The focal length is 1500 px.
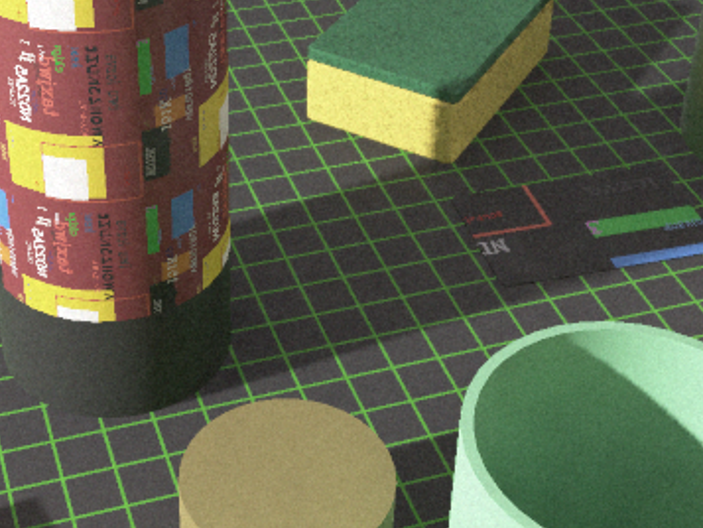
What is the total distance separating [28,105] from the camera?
40.1 centimetres

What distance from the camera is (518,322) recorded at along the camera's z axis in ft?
1.692

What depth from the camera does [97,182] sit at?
415mm

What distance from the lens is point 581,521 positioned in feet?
1.404

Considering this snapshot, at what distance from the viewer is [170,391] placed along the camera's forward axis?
47.4 centimetres

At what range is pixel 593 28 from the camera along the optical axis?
672 millimetres

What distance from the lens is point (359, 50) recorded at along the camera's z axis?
1.916ft
